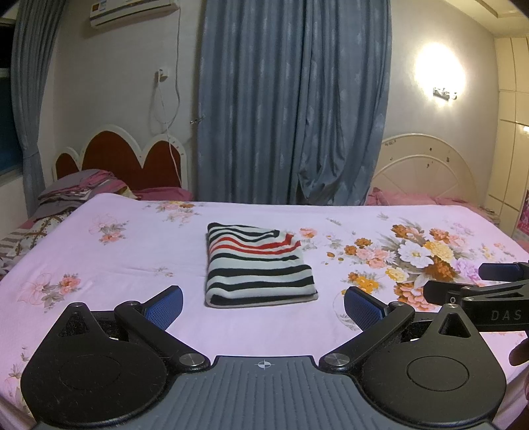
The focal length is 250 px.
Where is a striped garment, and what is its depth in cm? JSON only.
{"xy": [256, 265], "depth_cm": 51.4}
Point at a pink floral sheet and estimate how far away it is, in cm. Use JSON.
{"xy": [413, 251], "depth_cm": 66.4}
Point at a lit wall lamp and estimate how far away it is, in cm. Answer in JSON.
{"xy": [443, 92], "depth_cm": 169.1}
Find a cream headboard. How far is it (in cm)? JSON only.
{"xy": [427, 168], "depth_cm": 199.5}
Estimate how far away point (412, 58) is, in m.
1.567
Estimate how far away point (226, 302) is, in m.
0.449
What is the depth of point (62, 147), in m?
1.691
